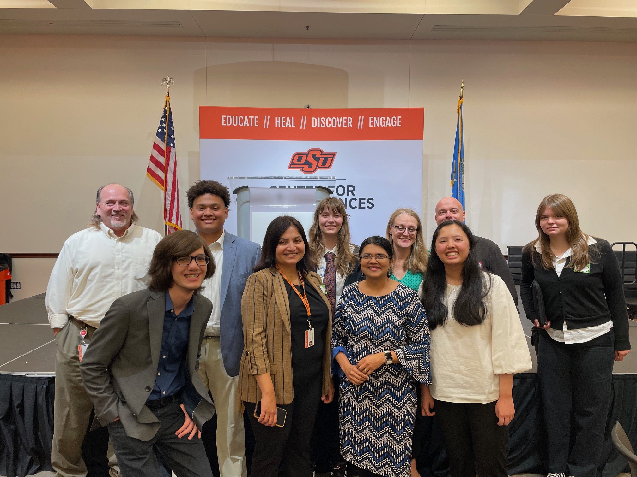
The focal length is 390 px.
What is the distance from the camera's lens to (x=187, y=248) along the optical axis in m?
1.45

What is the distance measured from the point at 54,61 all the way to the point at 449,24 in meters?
5.92

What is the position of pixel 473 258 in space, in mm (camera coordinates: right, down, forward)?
(725, 95, 1813)

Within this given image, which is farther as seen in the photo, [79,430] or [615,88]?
[615,88]

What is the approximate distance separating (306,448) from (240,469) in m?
0.53

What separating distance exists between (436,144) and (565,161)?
2.05 meters

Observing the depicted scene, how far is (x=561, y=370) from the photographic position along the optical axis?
2211mm

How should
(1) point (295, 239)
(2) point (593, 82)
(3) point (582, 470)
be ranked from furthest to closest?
1. (2) point (593, 82)
2. (3) point (582, 470)
3. (1) point (295, 239)

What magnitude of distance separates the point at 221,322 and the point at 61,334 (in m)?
0.93

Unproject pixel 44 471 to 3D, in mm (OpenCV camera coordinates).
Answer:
(-1699, 1444, 2406)

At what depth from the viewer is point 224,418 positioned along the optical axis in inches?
82.8

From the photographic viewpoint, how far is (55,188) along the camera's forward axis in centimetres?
607

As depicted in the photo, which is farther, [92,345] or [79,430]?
[79,430]

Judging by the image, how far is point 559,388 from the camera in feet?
7.27

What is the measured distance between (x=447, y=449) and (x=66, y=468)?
2.07 meters

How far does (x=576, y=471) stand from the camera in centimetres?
219

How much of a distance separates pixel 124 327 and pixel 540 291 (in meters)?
2.15

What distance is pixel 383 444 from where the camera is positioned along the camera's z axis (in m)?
1.76

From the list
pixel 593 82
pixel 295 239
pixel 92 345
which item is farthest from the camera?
pixel 593 82

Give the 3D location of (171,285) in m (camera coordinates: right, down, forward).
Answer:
(-0.56, 0.18, 1.48)

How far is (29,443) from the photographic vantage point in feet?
7.77

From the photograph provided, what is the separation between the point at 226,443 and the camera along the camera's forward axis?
82.8 inches

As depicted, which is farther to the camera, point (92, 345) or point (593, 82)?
point (593, 82)
